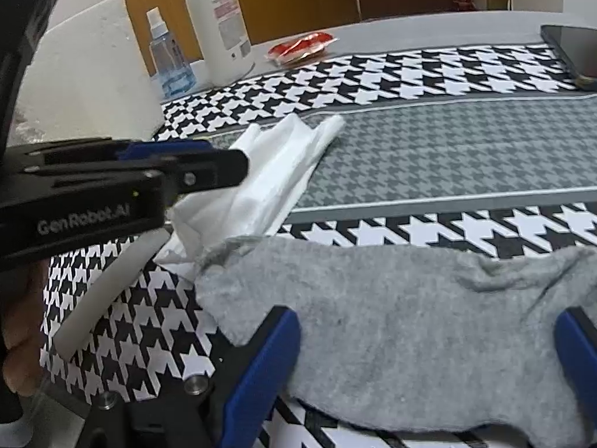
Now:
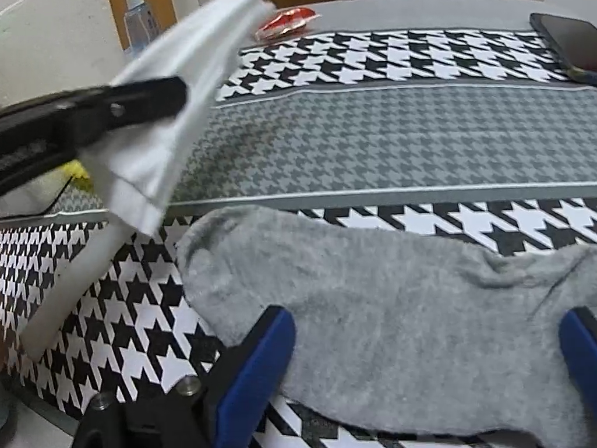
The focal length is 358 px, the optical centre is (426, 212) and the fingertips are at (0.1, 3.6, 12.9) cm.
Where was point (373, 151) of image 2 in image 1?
[383, 167]
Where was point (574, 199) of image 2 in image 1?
[576, 204]
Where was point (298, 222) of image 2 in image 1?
[305, 246]
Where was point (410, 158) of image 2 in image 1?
[418, 172]
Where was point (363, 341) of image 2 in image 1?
[364, 342]
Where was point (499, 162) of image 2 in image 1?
[503, 172]
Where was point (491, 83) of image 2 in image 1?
[500, 96]
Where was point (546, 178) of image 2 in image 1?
[548, 185]
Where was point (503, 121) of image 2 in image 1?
[509, 132]
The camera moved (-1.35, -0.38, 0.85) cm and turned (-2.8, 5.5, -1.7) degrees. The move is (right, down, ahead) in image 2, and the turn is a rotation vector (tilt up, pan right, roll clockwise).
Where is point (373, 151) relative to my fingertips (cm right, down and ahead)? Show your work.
In image 1: (383, 167)
Lens distortion: small
With the camera's turn undone = (383, 167) rotated by (2.8, -5.5, 1.7) degrees = (349, 146)
Shift in x = 349 − 373 = -24 px
Pixels from centre = 349 − 426 = -77 px
Depth = (focal length × move right − pixels from centre × move ahead) / shift = (358 × (-1.35) − (-77) × 0.85) / (-24) = (-483.3 − (-65.45)) / (-24) = -417.85 / (-24) = 17.4 cm
Right of the camera = (x − centre x) × depth / focal length = (373 − 426) × 17.4 / 358 = -2.6 cm
Down from the camera = (y − centre y) × depth / focal length = (151 − 212) × 17.4 / 358 = -3.0 cm
Offset = (right, down, depth) − fingertips = (-2.6, -3.0, 17.4) − (0.1, 3.6, 12.9) = (-2.7, -6.6, 4.5) cm
Between the fingers? no
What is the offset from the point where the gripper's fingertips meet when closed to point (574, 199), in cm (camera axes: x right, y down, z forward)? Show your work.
In image 1: (576, 204)
Lens distortion: small
With the camera's turn undone = (576, 204) rotated by (2.8, -5.5, 1.7) degrees = (538, 191)
Shift in x = 538 − 574 = -36 px
Pixels from centre = 538 − 426 = 112 px
Depth = (focal length × move right − pixels from centre × move ahead) / shift = (358 × (-1.35) − 112 × 0.85) / (-36) = (-483.3 − 95.2) / (-36) = -578.5 / (-36) = 16.1 cm
Right of the camera ≈ 7.1 cm
Down from the camera ≈ -0.6 cm
Offset = (right, down, depth) − fingertips = (7.1, -0.6, 16.1) − (0.1, 3.6, 12.9) = (7.0, -4.2, 3.2) cm
Between the fingers? no
